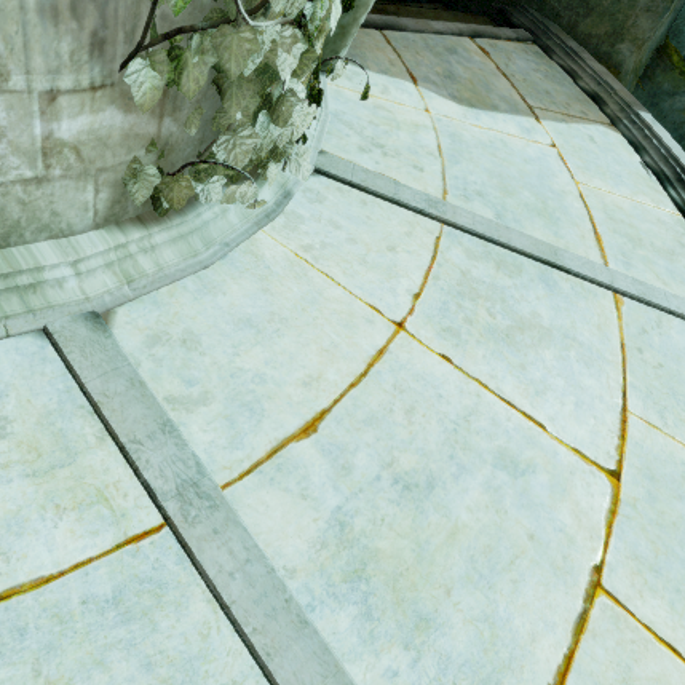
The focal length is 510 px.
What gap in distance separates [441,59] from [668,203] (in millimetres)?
2690

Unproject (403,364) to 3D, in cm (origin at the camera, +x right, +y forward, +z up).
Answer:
(31, 281, -12)

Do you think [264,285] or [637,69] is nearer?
[264,285]

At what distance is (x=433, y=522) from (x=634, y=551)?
112 centimetres

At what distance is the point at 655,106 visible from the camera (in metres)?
7.68

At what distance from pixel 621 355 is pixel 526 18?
561 centimetres

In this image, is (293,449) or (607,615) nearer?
(293,449)

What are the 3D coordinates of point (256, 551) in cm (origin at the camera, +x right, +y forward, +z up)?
(-34, 191, -80)

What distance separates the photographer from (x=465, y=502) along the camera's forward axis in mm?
2467

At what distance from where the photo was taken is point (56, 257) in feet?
6.91

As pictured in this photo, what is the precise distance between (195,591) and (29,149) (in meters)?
1.72

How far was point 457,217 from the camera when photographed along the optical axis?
12.4ft

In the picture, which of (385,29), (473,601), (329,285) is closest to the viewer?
(473,601)

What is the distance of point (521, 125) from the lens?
17.3 ft

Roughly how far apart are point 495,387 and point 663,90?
6817mm

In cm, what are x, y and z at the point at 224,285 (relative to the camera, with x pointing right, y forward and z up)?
(-63, 264, 30)

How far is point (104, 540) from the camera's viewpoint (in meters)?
1.75

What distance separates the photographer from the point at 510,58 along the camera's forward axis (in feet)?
20.7

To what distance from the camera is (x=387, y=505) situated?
2.29 meters

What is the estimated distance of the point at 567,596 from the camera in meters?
2.40

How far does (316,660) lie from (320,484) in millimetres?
656

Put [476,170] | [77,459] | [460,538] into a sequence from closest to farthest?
[77,459] → [460,538] → [476,170]

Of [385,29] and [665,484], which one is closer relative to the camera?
[665,484]
